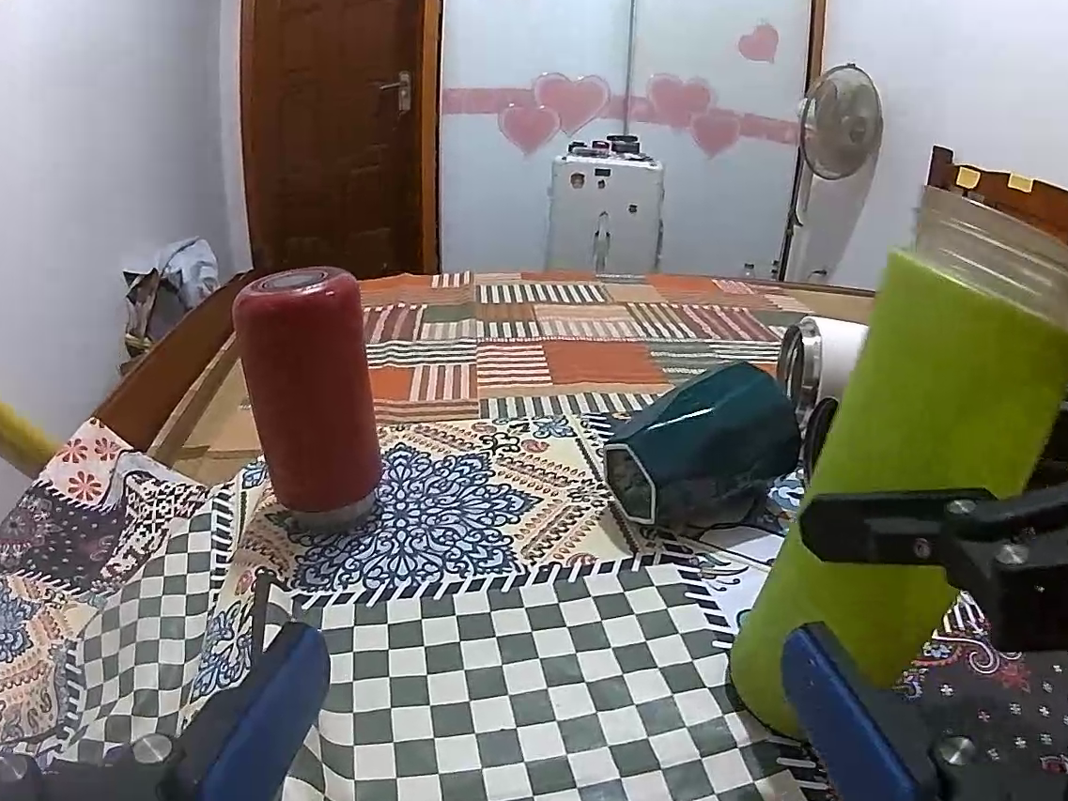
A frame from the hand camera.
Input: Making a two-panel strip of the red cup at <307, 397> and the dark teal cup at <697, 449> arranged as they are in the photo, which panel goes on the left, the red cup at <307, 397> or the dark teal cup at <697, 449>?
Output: the red cup
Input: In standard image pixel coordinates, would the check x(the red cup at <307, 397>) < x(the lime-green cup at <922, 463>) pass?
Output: yes
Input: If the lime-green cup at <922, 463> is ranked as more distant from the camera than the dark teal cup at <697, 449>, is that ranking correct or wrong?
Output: wrong
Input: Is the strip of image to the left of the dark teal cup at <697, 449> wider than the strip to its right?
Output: yes
